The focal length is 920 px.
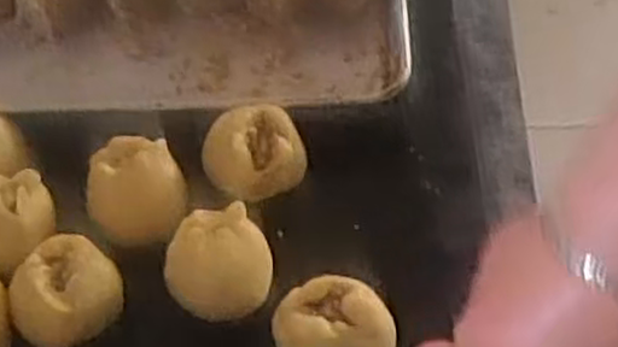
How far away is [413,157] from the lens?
73.4 centimetres

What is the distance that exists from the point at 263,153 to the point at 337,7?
19.7 centimetres

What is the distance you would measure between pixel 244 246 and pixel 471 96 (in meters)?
0.28

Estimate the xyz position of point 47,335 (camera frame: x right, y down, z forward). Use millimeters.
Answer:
(-174, 108, 606)

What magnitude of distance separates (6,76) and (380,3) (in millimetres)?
345

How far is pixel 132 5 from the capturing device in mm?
824

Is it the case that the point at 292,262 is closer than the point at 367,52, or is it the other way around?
the point at 292,262

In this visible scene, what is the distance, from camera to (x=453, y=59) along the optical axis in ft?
2.70

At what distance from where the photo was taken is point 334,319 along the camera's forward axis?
58.6cm

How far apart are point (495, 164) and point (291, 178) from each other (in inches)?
6.89

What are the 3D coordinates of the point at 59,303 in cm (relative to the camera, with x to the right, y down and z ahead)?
(-16.3, 8.5, 59.7)

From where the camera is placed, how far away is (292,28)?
821mm

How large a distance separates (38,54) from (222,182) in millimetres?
273

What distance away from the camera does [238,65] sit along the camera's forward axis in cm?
81.0

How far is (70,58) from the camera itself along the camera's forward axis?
832 millimetres

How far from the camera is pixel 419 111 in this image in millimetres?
762

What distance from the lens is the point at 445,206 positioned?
715 mm

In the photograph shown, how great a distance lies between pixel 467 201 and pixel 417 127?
75 mm

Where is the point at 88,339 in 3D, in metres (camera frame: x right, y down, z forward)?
(-0.149, 0.112, 0.617)
